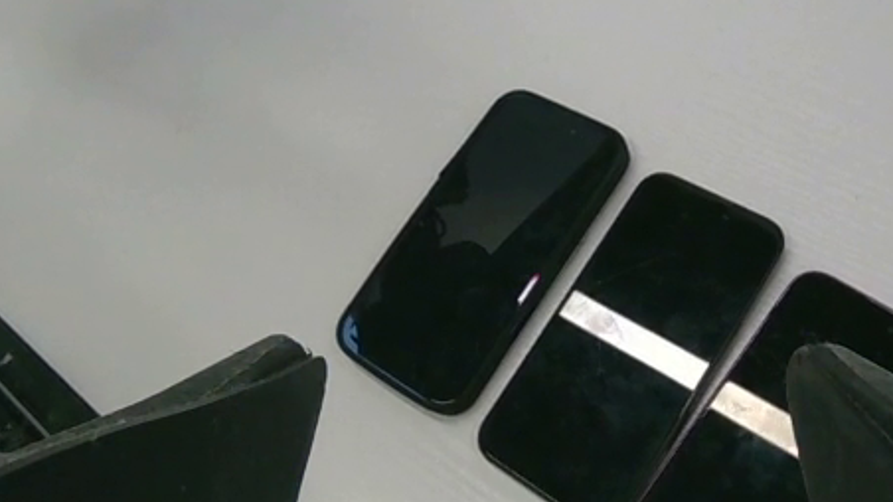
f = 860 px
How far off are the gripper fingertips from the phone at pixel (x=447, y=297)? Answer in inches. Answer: 9.3
